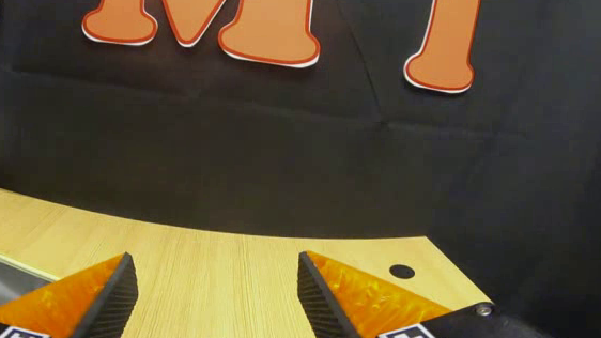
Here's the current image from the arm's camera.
**Find which of the spot at (85, 75) and the spot at (241, 194) lies farther from the camera.**
The spot at (241, 194).

**What's the depth of the spot at (419, 278) in this frame, in m?**
0.615 m.

**Depth reading at the spot at (277, 63), in m?**
0.464 m.

**How much distance separates the camera from the spot at (26, 232), in m?**
0.456 m.

**Please tell me the depth of the spot at (323, 124) as seen from the camera. (Unit: m)**
0.536 m.

**How far off is the spot at (279, 270) from whoever took this picture, in m?**
0.582 m.

**Work out how far the spot at (26, 232) is from the spot at (85, 75). (Unit: m)**
0.341 m.

